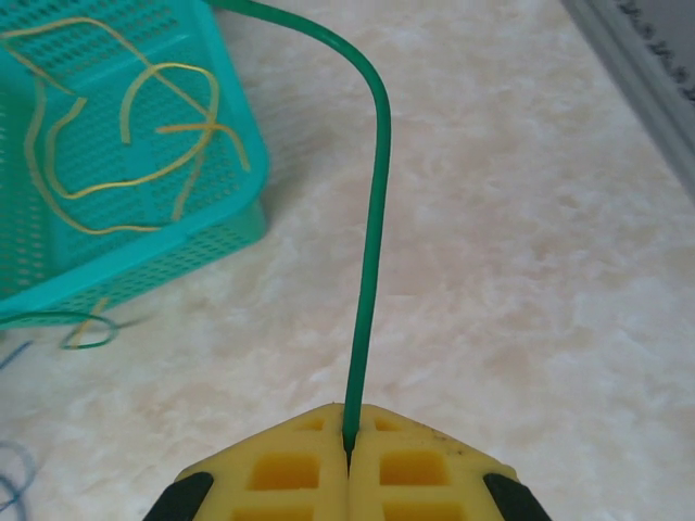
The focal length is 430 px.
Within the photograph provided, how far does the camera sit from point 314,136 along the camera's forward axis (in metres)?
0.391

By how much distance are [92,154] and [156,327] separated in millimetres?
206

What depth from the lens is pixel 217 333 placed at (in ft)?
1.108

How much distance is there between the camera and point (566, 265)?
1.010 ft

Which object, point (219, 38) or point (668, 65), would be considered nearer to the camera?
point (219, 38)

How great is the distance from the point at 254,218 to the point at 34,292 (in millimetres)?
142

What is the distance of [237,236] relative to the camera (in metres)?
0.317

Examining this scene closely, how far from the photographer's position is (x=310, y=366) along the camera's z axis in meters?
0.315

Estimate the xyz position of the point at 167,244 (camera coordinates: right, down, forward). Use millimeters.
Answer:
(-106, -12, 250)

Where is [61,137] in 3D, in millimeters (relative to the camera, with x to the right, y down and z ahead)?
(-300, -134, 442)

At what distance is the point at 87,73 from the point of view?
0.459 meters

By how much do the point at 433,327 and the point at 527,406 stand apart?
0.261ft

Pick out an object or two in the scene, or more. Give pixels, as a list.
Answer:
- thin green wire (375,217)

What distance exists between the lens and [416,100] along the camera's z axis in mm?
386

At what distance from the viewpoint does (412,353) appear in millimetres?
305

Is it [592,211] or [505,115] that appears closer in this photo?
[592,211]

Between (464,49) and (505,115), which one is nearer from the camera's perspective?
(505,115)

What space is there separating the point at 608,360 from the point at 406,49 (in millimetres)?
323
